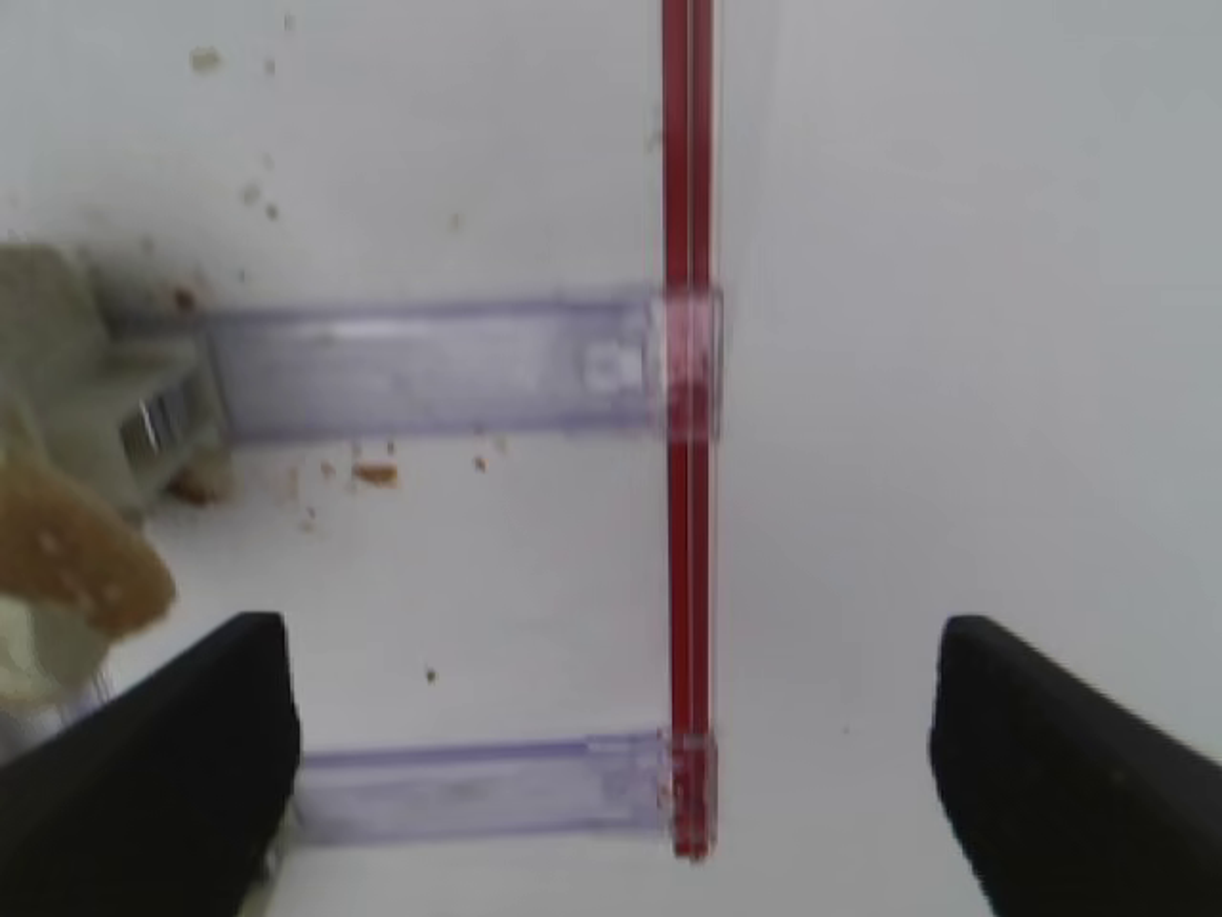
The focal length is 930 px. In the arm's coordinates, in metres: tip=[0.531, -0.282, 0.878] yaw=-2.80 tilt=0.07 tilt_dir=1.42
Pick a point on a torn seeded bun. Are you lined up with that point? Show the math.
Torn seeded bun: pixel (73, 558)
Going straight down, the gripper lands at: (629, 369)
Gap right in the picture ≈ -0.087 m
Gap up in the picture ≈ -0.002 m
Picture right, in the arm's axes = (cos(yaw), sin(yaw)) = (cos(-2.80), sin(-2.80)) = (-0.942, -0.335)
Picture up, in the arm's axes = (-sin(yaw), cos(yaw)) = (0.335, -0.942)
Move = gap right * picture right + gap up * picture up = -0.087 * (-0.942, -0.335) + (-0.002) * (0.335, -0.942) = (0.081, 0.031) m
New position = tip + move = (0.531, -0.282) + (0.081, 0.031) = (0.612, -0.251) m
Length of the move = sqrt(0.081^2 + 0.031^2) = 0.087 m
Lined up (within 0.02 m)? 0.087 >= 0.02, so no
